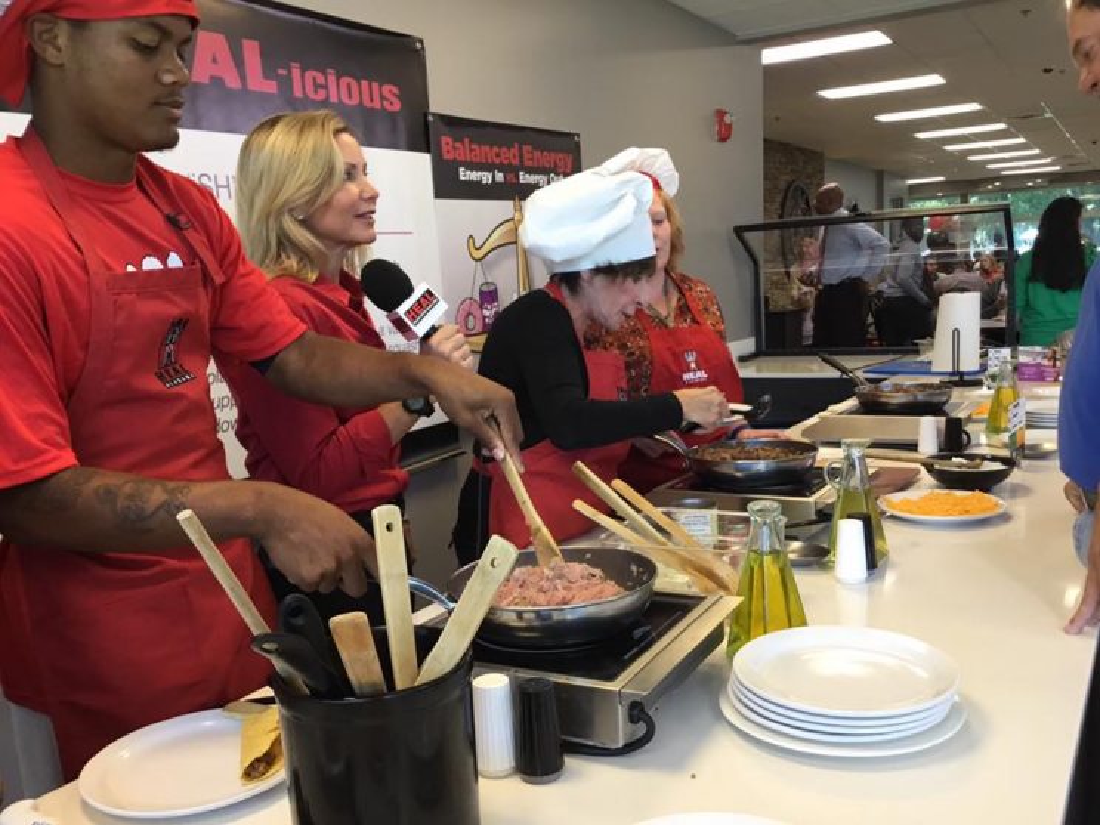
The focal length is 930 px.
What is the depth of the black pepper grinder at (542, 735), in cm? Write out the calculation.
Edges: (537, 677), (540, 782)
Actual span ≈ 10.9 cm
Span in pixels = √((540 - 537)² + (782 - 677)²) = 105 px
Distance = focal length · actual span / span in pixels = 930 · 10.9 / 105 = 96.5 cm
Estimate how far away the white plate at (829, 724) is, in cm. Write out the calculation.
Edges: (728, 697), (953, 711)
Actual span ≈ 23.7 cm
Span in pixels = √((953 - 728)² + (711 - 697)²) = 225 px
Distance = focal length · actual span / span in pixels = 930 · 23.7 / 225 = 98.0 cm
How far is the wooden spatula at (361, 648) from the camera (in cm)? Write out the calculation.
Edges: (345, 613), (370, 696)
Actual span ≈ 6.7 cm
Span in pixels = √((370 - 345)² + (696 - 613)²) = 87 px
Distance = focal length · actual span / span in pixels = 930 · 6.7 / 87 = 71.6 cm
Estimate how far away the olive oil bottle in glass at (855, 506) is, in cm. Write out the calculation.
Edges: (846, 440), (871, 572)
Actual span ≈ 22.2 cm
Span in pixels = √((871 - 846)² + (572 - 440)²) = 134 px
Distance = focal length · actual span / span in pixels = 930 · 22.2 / 134 = 154.1 cm
